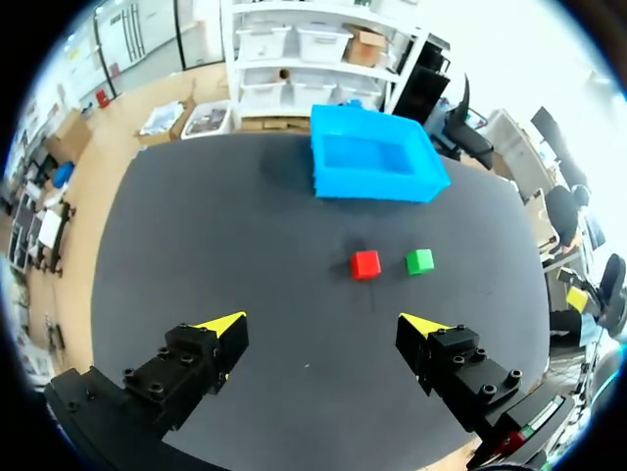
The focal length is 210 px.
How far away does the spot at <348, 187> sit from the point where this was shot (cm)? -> 30.1
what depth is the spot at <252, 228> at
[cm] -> 28.4
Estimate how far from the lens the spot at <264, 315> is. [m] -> 0.241
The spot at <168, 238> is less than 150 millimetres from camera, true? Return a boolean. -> False
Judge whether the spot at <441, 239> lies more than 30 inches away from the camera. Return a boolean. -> False
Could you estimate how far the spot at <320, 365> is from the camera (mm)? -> 232
